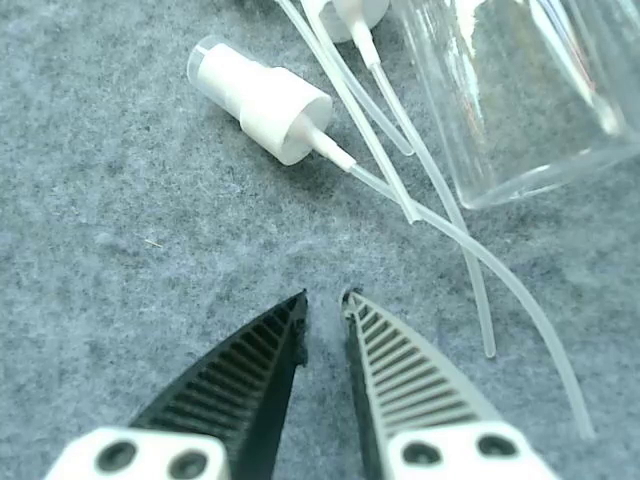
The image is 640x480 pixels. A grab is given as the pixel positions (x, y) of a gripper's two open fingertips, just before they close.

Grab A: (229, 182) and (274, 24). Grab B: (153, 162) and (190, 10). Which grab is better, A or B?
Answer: A

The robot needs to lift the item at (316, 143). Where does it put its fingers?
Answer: [[187, 32], [383, 217]]

